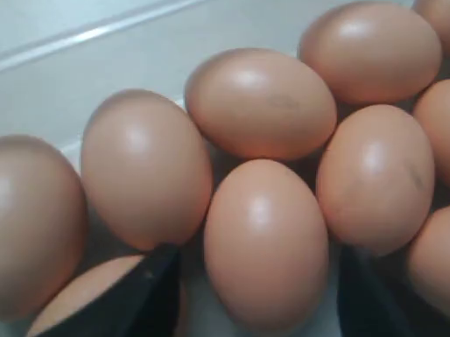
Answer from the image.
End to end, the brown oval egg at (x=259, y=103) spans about 0.057 metres.
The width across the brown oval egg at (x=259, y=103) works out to 0.040 metres.
